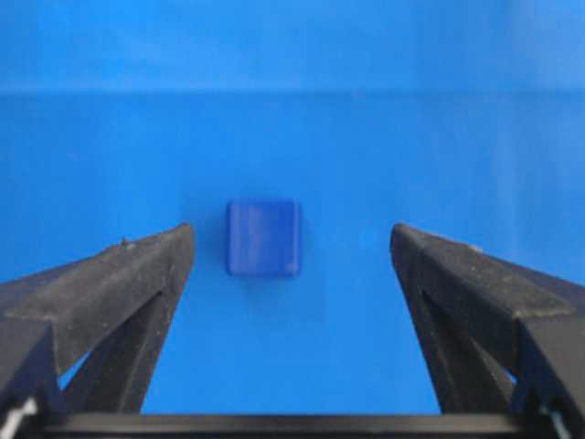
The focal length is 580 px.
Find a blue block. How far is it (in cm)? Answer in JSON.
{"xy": [263, 236], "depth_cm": 29.5}
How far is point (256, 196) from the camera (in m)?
0.34
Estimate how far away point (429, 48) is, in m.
0.34
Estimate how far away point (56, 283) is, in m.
0.11
